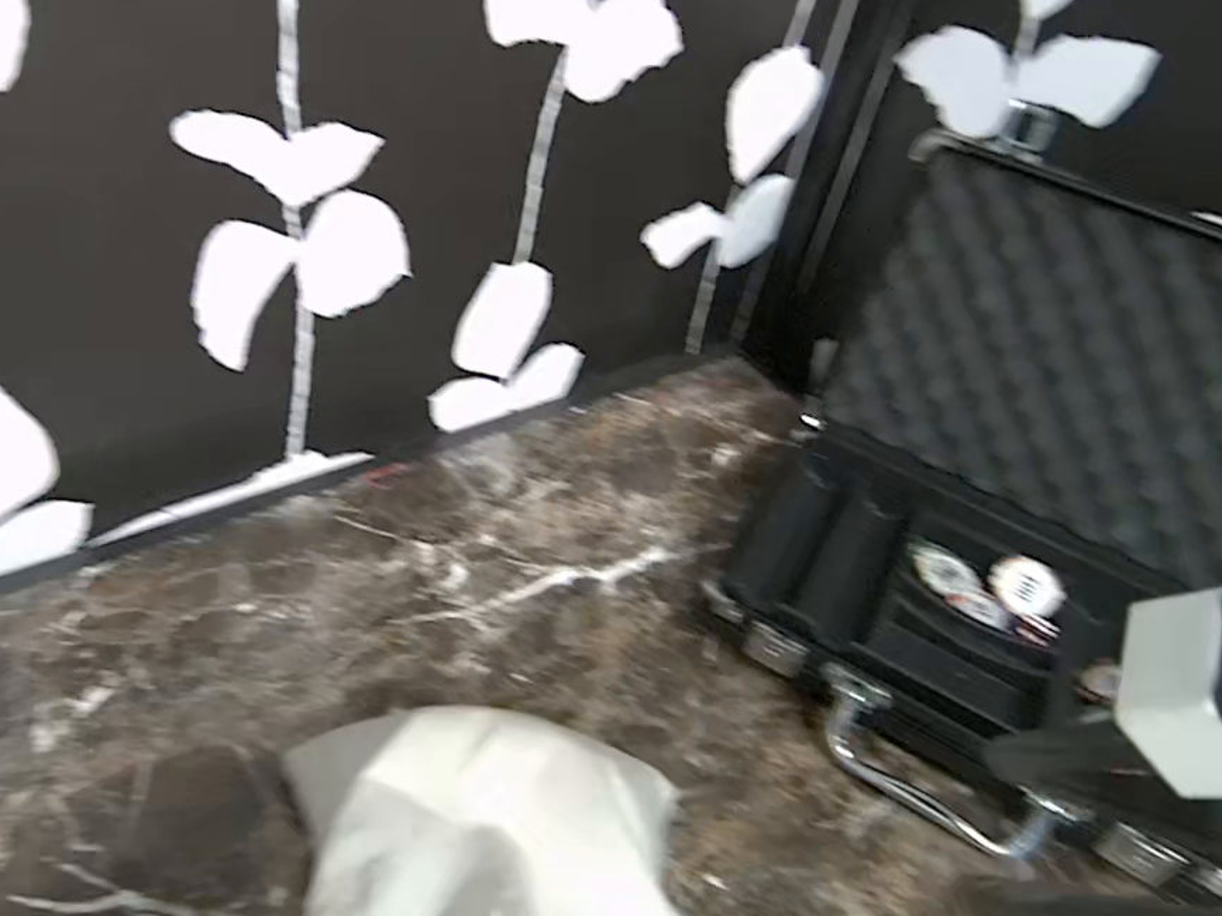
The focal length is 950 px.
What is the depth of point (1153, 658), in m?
0.20
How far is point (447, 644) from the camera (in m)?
0.56
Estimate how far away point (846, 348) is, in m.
0.69
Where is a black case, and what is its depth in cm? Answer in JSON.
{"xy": [1116, 391], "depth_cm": 61.2}
